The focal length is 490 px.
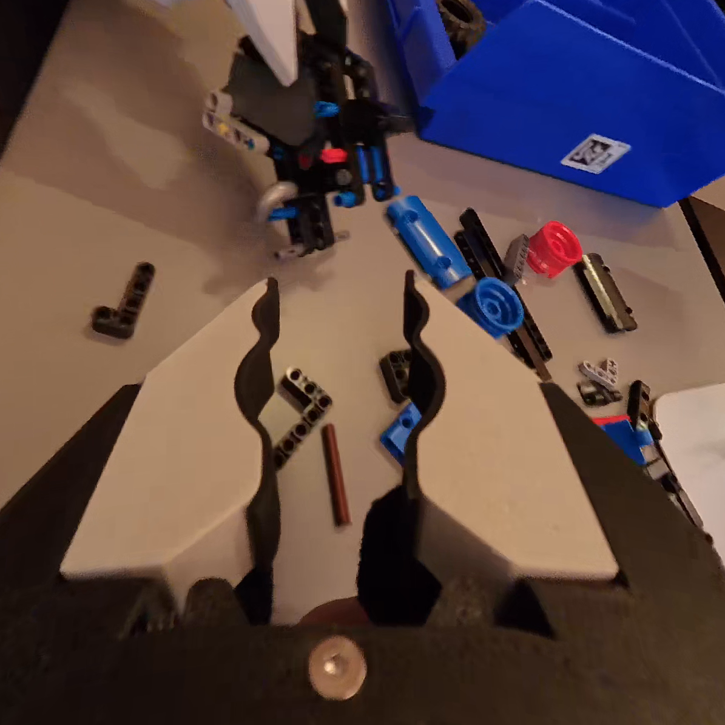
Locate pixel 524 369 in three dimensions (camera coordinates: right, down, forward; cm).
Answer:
(3.2, 0.1, 9.9)

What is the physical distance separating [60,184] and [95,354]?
0.077m

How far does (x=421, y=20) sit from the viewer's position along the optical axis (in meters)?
0.282

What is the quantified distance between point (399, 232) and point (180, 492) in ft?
0.722

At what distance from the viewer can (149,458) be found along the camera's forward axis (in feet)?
0.251

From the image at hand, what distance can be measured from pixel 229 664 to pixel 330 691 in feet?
0.034

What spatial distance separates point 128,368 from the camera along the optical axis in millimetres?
176

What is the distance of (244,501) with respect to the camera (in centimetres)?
7.1

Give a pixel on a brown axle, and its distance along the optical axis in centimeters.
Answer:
(335, 474), 19.2 centimeters

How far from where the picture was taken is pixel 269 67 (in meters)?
0.178

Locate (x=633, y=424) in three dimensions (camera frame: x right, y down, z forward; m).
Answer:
(0.151, 0.033, 0.286)

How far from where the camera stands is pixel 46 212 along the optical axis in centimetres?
18.3

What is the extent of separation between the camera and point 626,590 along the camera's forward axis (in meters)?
0.064

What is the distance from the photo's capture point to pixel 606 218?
1.262ft
